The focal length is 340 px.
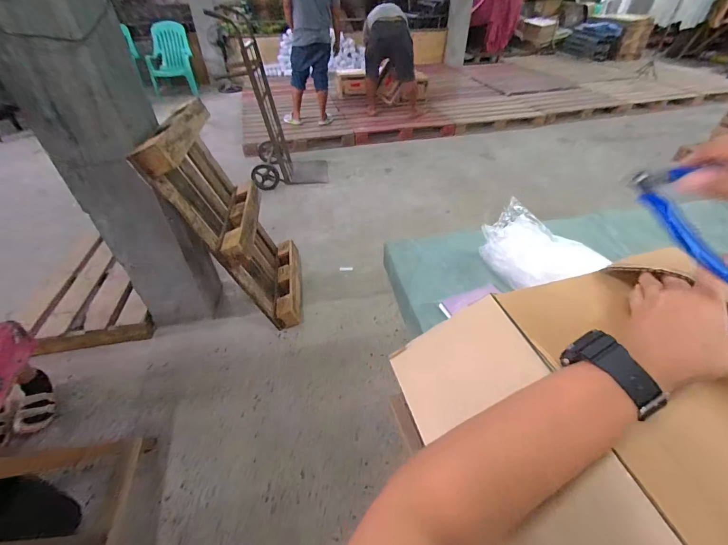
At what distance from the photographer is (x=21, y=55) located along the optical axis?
0.99 meters

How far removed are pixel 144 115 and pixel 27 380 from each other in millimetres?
1194

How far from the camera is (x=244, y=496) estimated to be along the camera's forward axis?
1217mm

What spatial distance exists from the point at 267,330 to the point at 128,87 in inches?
46.48

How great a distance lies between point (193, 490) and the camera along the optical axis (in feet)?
3.94

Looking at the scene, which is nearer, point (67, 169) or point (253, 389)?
point (67, 169)

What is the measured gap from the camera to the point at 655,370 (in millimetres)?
268

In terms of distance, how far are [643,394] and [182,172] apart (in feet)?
5.12

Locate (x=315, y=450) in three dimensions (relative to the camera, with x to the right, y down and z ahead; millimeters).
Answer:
(-193, 704, 1326)

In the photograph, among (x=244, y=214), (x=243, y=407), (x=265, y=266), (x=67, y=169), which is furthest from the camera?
(x=265, y=266)

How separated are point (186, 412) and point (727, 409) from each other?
1709mm

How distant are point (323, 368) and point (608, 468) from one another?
1.43 m

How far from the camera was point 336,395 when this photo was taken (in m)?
1.48

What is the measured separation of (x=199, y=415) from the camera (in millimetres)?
1466

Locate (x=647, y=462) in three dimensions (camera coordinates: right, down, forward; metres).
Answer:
(0.213, 0.142, 0.251)

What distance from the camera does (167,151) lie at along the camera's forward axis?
1.19 metres

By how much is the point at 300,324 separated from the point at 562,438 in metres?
1.61

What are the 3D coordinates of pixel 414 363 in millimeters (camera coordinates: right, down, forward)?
(57, 104, 383)

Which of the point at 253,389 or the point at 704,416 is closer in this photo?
the point at 704,416

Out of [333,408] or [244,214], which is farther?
[244,214]

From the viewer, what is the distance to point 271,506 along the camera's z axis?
1.20 metres

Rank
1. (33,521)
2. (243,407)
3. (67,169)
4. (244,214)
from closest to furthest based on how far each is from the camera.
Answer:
(33,521) → (67,169) → (243,407) → (244,214)

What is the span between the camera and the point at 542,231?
2.305 feet
